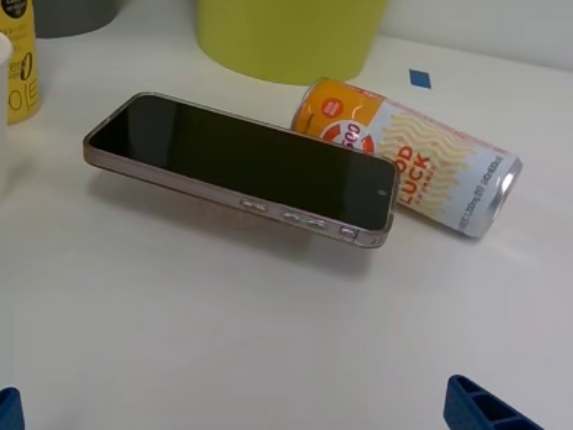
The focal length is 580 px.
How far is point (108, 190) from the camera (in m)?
0.331
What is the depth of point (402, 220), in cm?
35.0
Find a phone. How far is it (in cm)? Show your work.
Pixel: (353, 196)
Edges: (101, 123), (391, 208)
Apparent size = √((391 − 101)² + (208 − 123)²) = 302 px
Real size ≈ 16.0 cm
Depth = focal length × real size ÷ apparent size = 580 × 16.0 ÷ 302 = 30.7 cm
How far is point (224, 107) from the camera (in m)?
0.432
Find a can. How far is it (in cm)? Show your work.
Pixel: (442, 174)
Edges: (300, 106), (504, 201)
Apparent size = √((504 − 300)² + (201 − 106)²) = 225 px
Real size ≈ 13.2 cm
Depth = focal length × real size ÷ apparent size = 580 × 13.2 ÷ 225 = 34.0 cm
